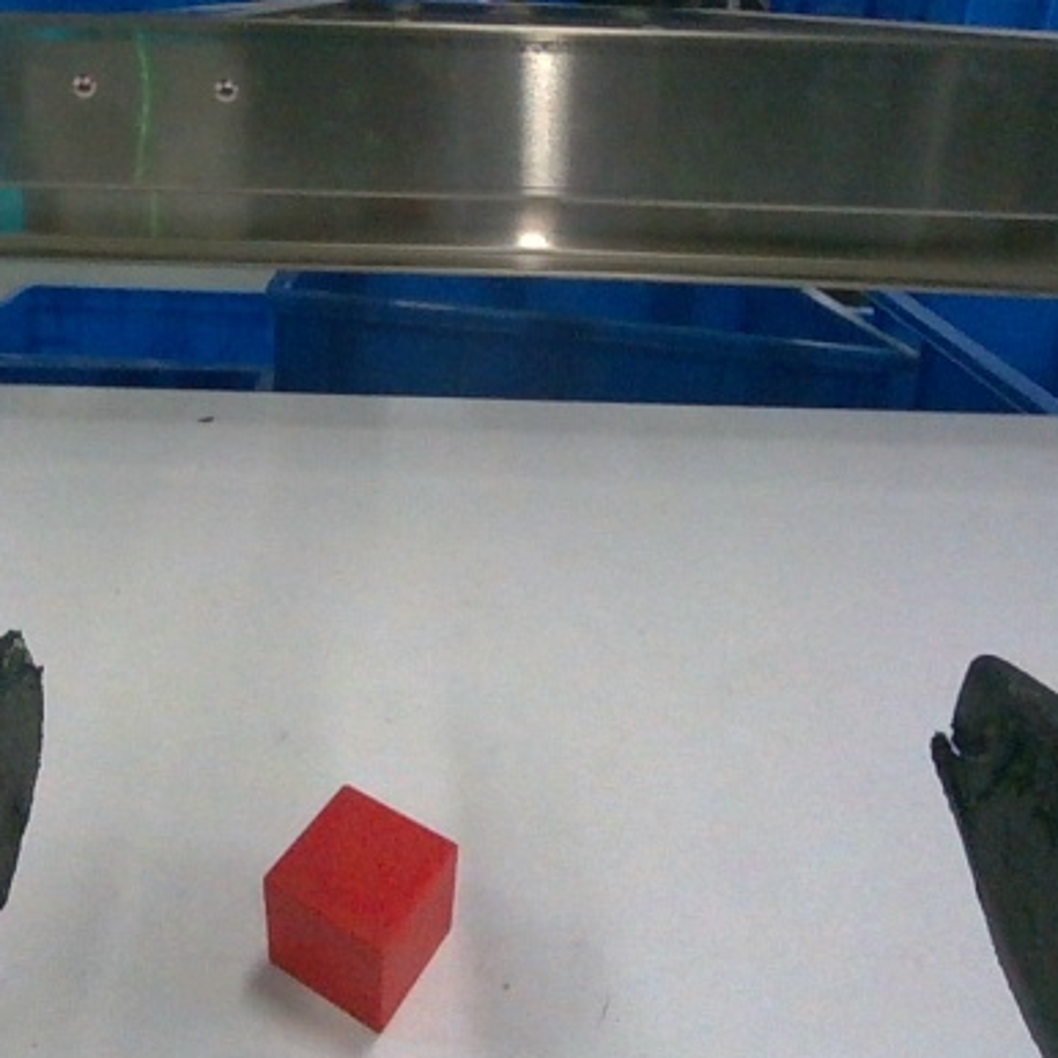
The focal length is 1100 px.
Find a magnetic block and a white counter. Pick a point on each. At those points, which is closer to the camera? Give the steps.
Magnetic block: at (360, 908), depth ≈ 25.3 cm
White counter: at (645, 574), depth ≈ 42.0 cm
Comparison: 25.3 < 42.0
Closer: magnetic block
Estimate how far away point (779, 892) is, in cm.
29.9
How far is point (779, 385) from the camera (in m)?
0.821
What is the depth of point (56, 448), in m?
0.487
